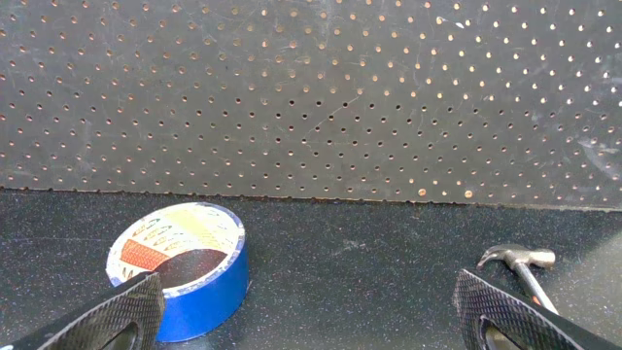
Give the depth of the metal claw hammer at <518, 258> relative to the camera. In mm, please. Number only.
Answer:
269
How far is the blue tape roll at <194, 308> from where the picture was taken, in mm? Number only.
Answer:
203
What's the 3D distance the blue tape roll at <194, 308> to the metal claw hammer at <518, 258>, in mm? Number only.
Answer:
261
